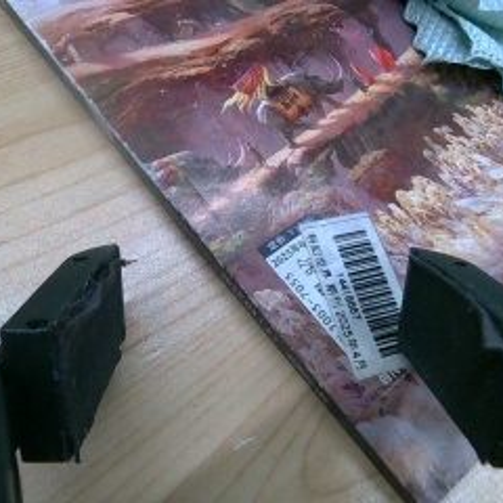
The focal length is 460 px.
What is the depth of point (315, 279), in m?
0.11
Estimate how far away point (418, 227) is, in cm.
11.8
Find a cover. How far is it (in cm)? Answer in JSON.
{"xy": [277, 114], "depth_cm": 13.1}
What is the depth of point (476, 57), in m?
0.14
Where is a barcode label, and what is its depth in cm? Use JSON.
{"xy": [348, 256], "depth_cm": 11.3}
